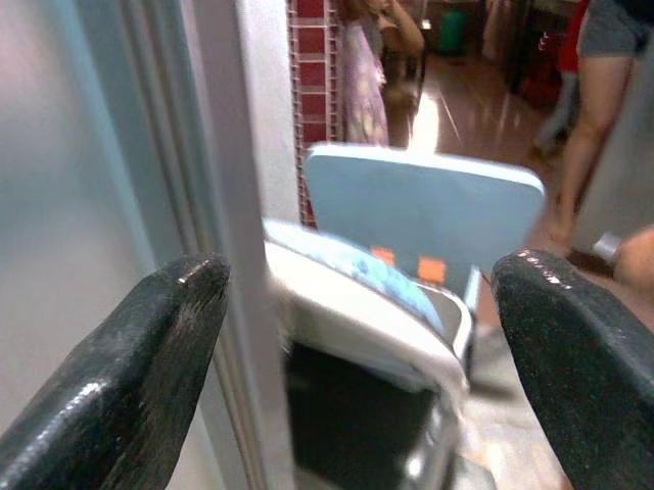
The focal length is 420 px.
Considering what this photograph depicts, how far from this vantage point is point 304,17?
0.671 meters

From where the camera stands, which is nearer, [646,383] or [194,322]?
[646,383]

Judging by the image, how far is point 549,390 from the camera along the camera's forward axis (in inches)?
3.07

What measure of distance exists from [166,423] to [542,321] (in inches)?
2.79

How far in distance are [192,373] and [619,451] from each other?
7.4cm

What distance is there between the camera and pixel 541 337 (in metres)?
0.080

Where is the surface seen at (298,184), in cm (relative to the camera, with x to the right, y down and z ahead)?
(-5.3, -11.1, 83.5)

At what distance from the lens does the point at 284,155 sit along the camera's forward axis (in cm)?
81.3

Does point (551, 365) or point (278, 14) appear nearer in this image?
point (551, 365)

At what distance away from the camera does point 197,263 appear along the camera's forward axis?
87 mm

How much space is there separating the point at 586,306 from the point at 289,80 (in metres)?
0.733

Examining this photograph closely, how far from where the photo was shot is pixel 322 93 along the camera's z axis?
72.1 centimetres

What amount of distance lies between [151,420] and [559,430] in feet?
0.235

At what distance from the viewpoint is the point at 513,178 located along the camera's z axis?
0.575m

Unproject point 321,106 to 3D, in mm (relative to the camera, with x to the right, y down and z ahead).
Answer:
(-6, -236, 734)

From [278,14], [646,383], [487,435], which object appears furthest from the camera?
[487,435]

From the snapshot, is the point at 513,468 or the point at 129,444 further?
the point at 513,468

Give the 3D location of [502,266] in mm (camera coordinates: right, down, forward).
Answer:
(40, 6, 94)

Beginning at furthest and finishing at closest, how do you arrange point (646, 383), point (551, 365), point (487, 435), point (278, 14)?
1. point (487, 435)
2. point (278, 14)
3. point (551, 365)
4. point (646, 383)

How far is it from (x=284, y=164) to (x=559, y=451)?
2.559ft

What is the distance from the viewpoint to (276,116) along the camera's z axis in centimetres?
77.8

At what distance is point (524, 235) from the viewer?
2.008 ft
